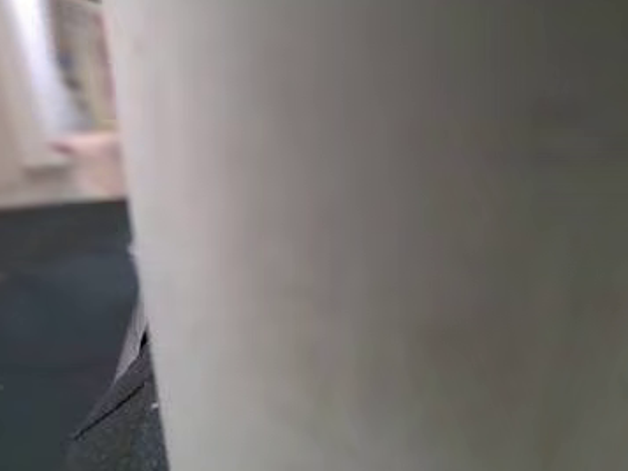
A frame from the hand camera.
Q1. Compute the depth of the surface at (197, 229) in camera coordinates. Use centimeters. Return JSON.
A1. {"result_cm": 5.4}

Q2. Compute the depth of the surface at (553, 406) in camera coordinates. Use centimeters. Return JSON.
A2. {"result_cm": 5.3}

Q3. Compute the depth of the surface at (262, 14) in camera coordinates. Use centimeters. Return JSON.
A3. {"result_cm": 4.5}

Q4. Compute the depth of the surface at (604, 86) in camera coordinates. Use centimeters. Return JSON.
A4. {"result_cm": 4.3}

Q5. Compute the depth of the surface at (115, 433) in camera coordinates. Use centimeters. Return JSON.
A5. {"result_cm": 7.3}

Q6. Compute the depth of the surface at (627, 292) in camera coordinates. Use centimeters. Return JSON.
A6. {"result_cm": 4.9}

